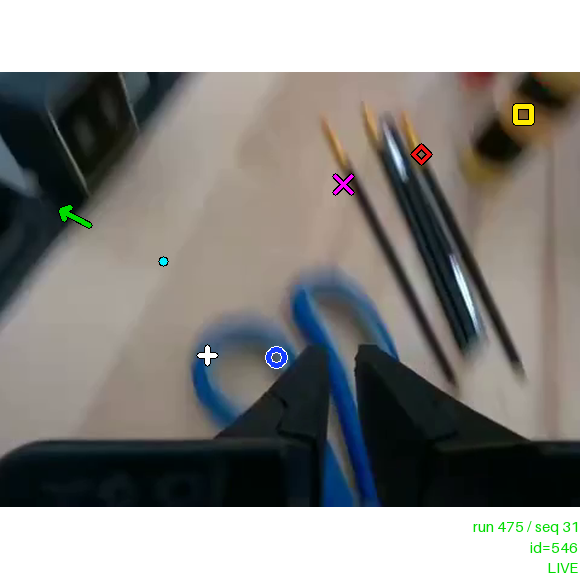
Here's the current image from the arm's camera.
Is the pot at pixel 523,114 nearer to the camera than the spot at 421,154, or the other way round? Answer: the pot at pixel 523,114
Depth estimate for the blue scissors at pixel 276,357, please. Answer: 16.2 cm
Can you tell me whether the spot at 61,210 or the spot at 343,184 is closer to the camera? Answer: the spot at 61,210
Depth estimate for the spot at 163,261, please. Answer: 17.3 cm
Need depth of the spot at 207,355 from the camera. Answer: 15.7 cm
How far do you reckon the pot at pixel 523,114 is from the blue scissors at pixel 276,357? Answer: 17.5 cm
